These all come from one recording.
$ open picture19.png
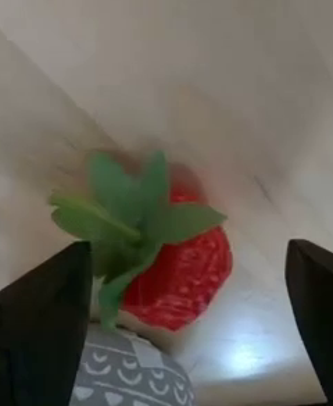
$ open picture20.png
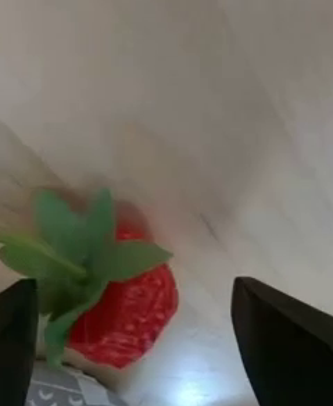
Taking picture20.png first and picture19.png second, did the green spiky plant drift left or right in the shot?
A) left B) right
B

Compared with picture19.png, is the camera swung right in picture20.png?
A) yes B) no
A

